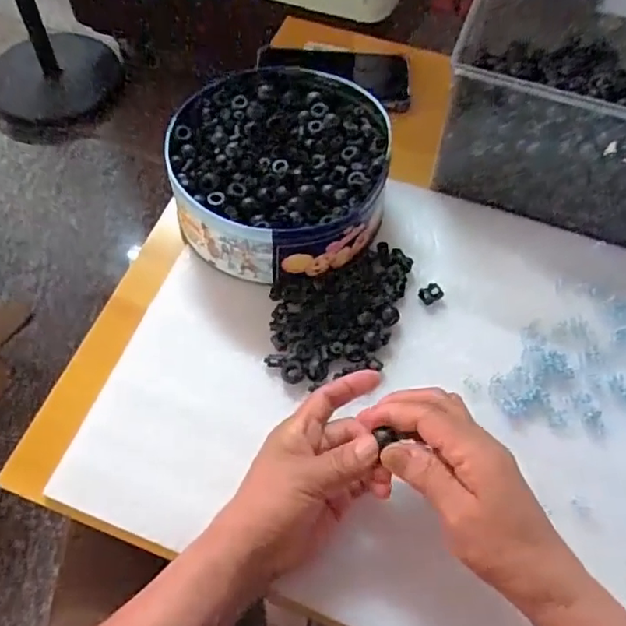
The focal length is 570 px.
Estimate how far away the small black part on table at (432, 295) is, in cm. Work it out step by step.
Edge pixels: (420, 299), (441, 288)
Physical size ~ 2.0 cm
Apparent size = sqrt((441 - 420)**2 + (299 - 288)**2) = 24 px
Distance = focal length * physical size / apparent size = 570 * 2.0 / 24 = 47.5 cm
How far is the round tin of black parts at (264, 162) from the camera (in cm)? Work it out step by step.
Edge pixels: (163, 158), (390, 158)
Physical size ~ 20.4 cm
Apparent size = 390 - 163 = 227 px
Distance = focal length * physical size / apparent size = 570 * 20.4 / 227 = 51.2 cm
